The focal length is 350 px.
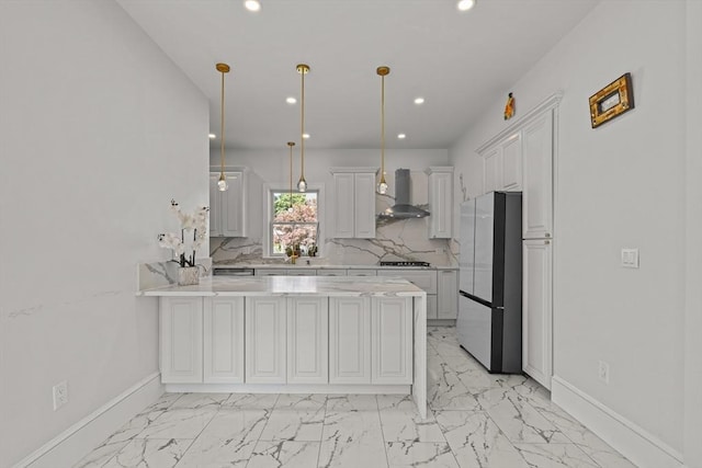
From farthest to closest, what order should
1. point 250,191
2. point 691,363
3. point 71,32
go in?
point 250,191 → point 71,32 → point 691,363

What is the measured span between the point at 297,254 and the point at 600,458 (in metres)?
4.28

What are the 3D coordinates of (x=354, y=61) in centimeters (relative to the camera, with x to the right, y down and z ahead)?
(3, -142, 287)

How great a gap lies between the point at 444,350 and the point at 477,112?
274cm

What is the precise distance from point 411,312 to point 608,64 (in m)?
2.04

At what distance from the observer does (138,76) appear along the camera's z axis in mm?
2416

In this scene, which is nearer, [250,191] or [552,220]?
[552,220]

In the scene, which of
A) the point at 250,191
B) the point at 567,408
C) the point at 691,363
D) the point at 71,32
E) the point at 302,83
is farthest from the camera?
the point at 250,191

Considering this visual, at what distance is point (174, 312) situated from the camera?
264 cm

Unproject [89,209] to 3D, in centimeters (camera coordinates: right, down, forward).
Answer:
(-147, -14, 196)

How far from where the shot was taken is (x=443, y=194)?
5.27 m

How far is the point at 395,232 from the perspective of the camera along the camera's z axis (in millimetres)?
5527

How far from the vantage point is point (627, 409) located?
1.94 m

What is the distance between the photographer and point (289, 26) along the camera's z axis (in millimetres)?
2406

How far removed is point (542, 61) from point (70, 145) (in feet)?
10.9

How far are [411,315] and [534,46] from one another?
88.7 inches

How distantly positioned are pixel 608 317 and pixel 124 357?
9.98ft

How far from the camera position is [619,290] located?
2.02 meters

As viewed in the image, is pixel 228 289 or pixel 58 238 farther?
pixel 228 289

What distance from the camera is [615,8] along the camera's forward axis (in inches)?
81.2

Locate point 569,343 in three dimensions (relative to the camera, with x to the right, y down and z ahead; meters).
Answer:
(1.54, 0.77, 2.45)

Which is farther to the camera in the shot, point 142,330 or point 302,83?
point 302,83

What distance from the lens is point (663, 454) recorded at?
171cm
